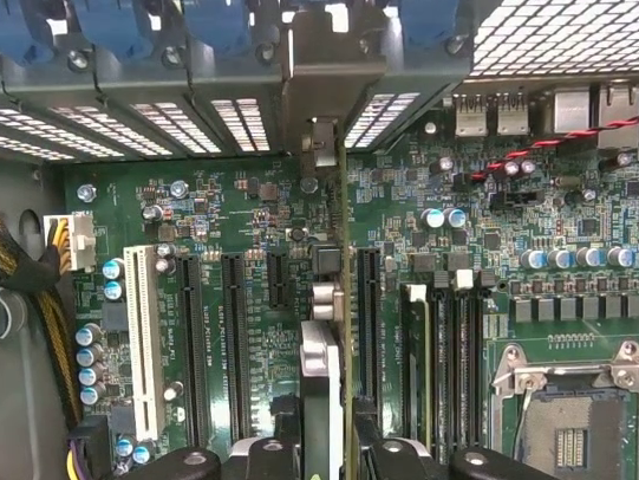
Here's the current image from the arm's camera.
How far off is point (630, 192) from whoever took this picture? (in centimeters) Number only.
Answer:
21.9
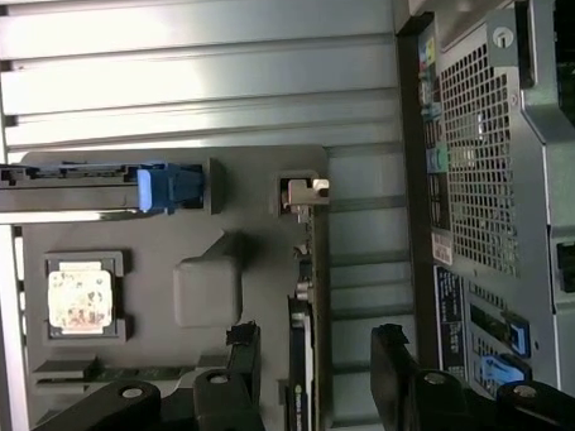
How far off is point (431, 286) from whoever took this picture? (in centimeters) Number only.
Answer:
35.1
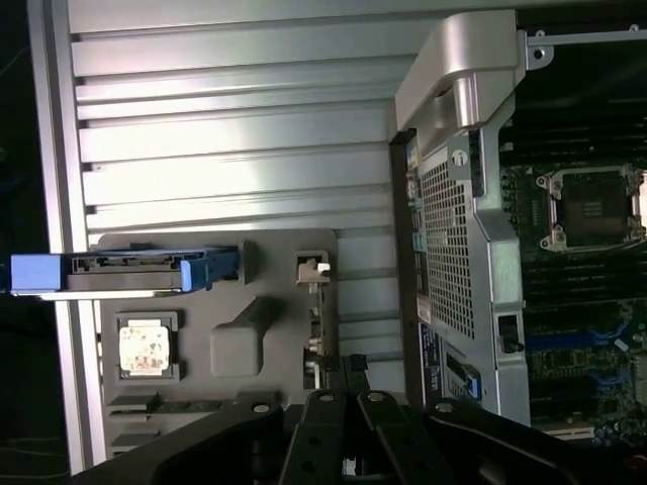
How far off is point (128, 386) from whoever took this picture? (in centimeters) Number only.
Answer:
36.1
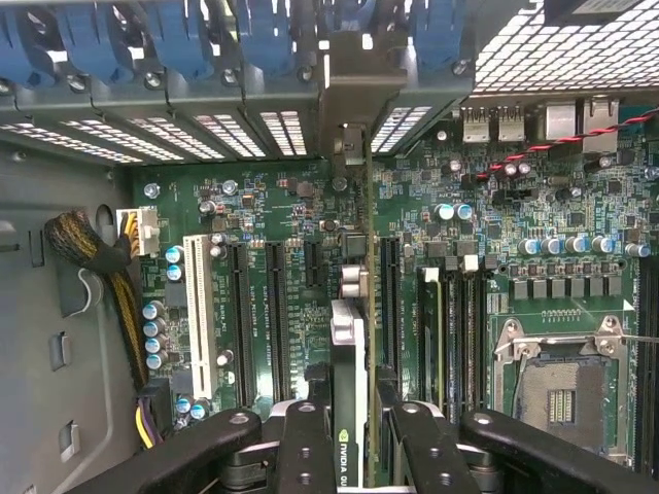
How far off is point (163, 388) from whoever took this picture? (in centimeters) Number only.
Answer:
21.4
